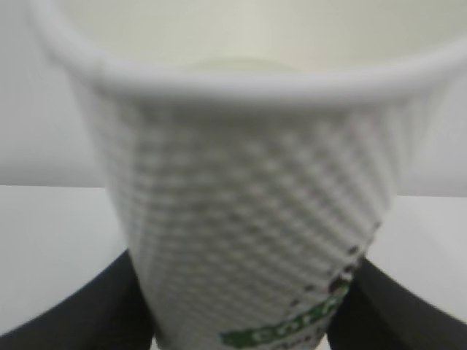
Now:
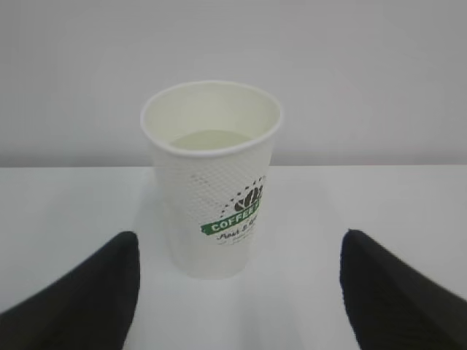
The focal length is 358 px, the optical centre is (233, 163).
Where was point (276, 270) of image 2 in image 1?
out of view
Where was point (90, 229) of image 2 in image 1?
[21, 296]
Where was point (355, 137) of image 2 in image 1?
[449, 150]
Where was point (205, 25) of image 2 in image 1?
out of view
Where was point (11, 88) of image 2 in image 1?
out of view
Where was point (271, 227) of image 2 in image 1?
hidden
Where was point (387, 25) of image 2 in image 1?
out of view
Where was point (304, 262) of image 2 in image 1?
out of view
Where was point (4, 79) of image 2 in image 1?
out of view
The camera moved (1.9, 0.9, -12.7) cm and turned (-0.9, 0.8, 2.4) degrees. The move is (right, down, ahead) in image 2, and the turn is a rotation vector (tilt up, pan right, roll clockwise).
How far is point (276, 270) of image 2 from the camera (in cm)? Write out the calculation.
Match in image 1: out of view, so can't triangulate
Depth by eye ≈ 26.3 cm
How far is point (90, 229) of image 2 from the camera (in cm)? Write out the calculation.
Match in image 1: (21, 296)
Lens distortion: small
Without the rotation = (21, 296) rotated by (0.9, -0.8, -2.4) degrees = (21, 300)
Disparity in y = 300 - 229 = 71 px
Pixels from centre = 300 - 163 = 137 px
Depth = (focal length · move down - pixels from centre · move ahead) / disparity = (358 · 0.9 - 137 · (-12.7)) / 71 = (322.2 - (-1739.9)) / 71 = 2062.1 / 71 = 29.0 cm
